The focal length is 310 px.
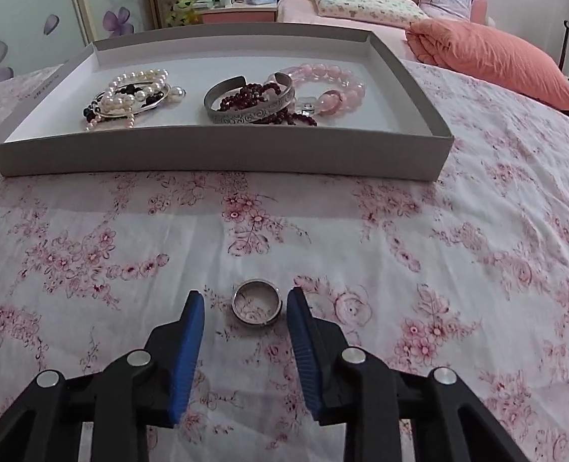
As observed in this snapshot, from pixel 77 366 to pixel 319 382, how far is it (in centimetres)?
10.4

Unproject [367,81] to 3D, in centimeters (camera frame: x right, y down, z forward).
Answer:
(8.1, -13.7, 25.8)

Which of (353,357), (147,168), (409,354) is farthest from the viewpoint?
(147,168)

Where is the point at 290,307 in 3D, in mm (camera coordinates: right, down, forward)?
(3, 28, 110)

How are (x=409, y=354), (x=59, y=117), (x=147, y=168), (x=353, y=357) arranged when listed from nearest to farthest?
(x=353, y=357) → (x=409, y=354) → (x=147, y=168) → (x=59, y=117)

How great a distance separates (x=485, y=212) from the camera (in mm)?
169

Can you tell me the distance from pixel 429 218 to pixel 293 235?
0.260ft

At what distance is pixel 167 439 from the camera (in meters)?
0.091

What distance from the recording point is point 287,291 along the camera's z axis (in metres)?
0.134

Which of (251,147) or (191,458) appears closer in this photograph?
(191,458)

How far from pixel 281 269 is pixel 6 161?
0.213m

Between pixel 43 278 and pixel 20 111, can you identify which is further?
pixel 20 111

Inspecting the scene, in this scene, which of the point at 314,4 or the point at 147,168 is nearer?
the point at 147,168

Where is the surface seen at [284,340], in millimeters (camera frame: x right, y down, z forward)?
(1, 44, 120)

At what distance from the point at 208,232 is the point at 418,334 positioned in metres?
0.110

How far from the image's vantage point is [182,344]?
0.082 m

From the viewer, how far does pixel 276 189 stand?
17.0 centimetres

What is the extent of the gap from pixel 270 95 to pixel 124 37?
0.218 metres

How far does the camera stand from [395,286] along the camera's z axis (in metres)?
0.137

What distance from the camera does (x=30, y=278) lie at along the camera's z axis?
0.125 m

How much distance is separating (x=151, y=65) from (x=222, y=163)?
203 millimetres

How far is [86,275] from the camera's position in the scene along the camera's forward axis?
13.0 centimetres

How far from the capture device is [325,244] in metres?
0.149
